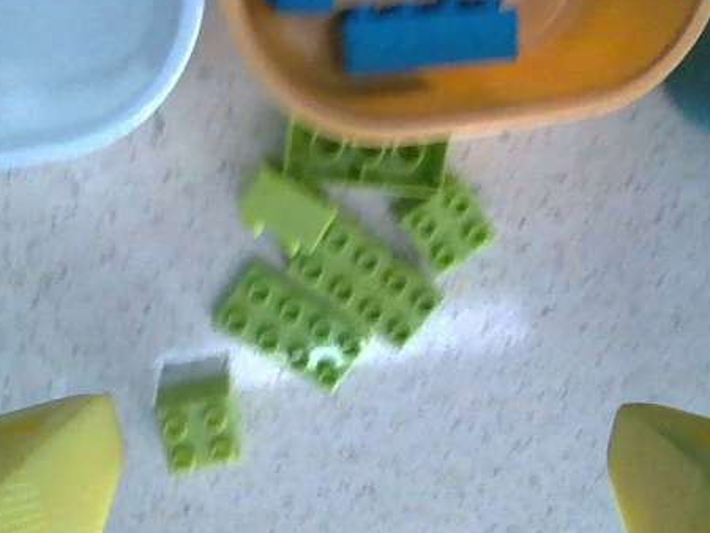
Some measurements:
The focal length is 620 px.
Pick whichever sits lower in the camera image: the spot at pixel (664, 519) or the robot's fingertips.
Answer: the spot at pixel (664, 519)
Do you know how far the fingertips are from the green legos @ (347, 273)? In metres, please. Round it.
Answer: 0.16
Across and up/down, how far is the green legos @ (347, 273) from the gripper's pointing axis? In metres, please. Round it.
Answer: 0.01 to the left / 0.07 down
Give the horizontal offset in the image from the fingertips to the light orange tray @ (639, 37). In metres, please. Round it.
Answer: 0.10 to the right
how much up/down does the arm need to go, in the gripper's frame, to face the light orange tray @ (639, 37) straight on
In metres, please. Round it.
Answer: 0.03 up
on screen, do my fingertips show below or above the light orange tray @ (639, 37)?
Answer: below
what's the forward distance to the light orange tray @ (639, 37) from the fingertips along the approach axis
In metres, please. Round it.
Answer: 0.16
